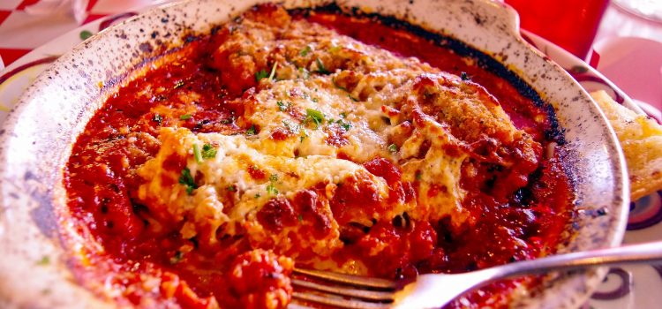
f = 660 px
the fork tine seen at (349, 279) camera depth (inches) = 9
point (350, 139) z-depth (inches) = 11
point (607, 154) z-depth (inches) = 10
